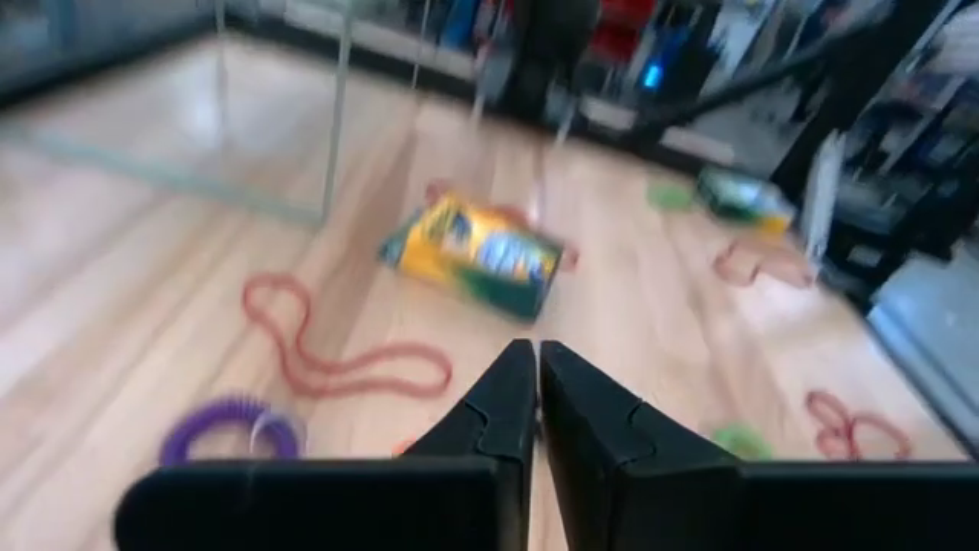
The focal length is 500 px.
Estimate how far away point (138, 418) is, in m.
0.208
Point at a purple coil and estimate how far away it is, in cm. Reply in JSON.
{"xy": [236, 410], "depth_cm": 22.1}
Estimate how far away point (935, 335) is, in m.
2.340
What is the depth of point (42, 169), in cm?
30.6
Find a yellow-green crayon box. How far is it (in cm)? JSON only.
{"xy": [461, 245], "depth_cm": 33.5}
